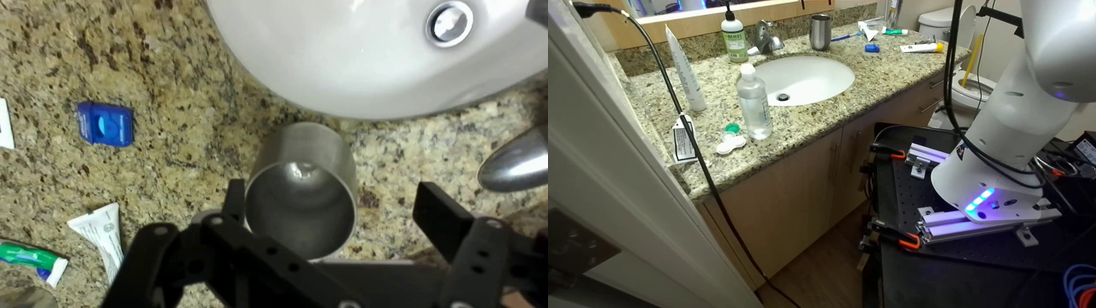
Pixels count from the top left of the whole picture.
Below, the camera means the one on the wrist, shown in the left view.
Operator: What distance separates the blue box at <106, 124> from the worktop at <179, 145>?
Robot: 7.5 cm
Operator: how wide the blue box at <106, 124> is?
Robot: 5.5 cm
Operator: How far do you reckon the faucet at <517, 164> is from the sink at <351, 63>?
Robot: 16.7 cm
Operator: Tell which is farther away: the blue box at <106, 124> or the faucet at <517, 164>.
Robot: the blue box
